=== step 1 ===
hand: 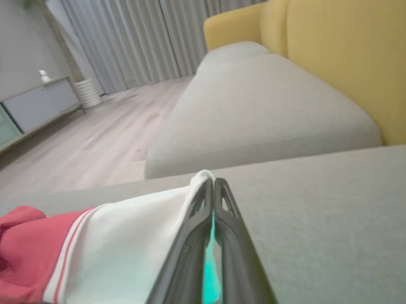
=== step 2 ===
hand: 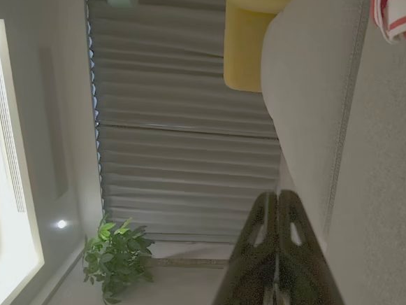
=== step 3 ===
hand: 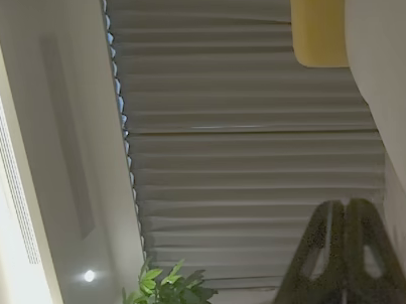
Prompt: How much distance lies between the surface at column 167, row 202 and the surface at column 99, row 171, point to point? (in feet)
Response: About 1.9 feet.

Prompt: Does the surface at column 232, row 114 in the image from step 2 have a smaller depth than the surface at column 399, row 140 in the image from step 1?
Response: No.

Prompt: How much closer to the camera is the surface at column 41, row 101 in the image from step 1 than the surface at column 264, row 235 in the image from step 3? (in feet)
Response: 6.3 feet.

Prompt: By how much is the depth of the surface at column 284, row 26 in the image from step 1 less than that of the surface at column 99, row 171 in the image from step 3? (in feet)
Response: 9.6 feet.

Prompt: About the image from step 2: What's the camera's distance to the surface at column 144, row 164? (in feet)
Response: About 13.2 feet.

